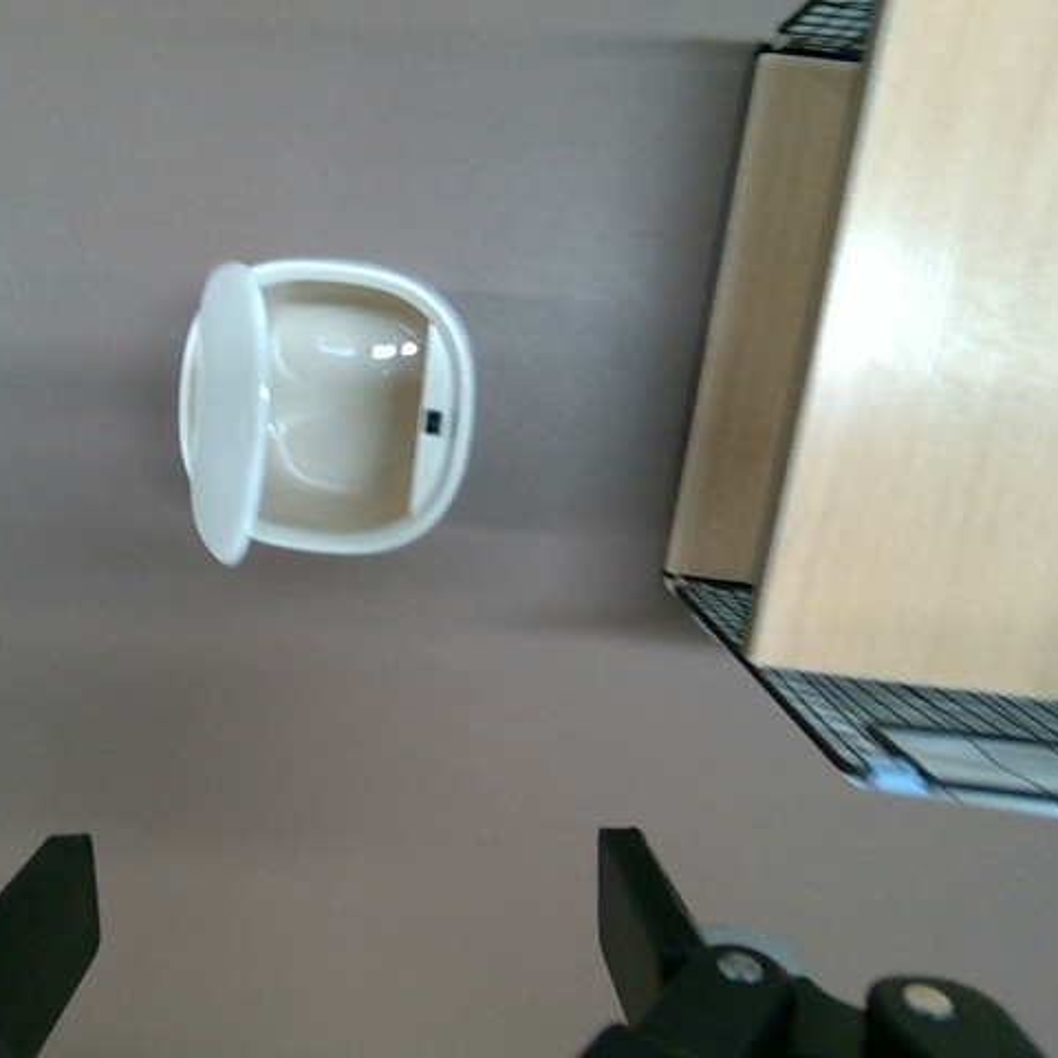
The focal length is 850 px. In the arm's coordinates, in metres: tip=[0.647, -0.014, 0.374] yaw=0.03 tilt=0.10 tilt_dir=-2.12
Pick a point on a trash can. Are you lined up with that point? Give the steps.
Trash can: pixel (329, 415)
Going straight down, the gripper lands at: (418, 532)
Offset right in the picture ≈ -0.060 m
Offset up in the picture ≈ 0.045 m
Picture right, in the arm's axes = (cos(yaw), sin(yaw)) = (cos(0.03), sin(0.03)) = (1.000, 0.030)
Picture up, in the arm's axes = (-sin(yaw), cos(yaw)) = (-0.030, 1.000)
Move = offset right × picture right + offset up × picture up = -0.060 × (1.000, 0.030) + 0.045 × (-0.030, 1.000) = (-0.061, 0.043) m
Target = tip + move = (0.647, -0.014) + (-0.061, 0.043) = (0.586, 0.029) m
Length of the move = √((-0.061)² + 0.043²) = 0.075 m
Lined up (within 0.02 m)? 0.075 ≥ 0.02, so no
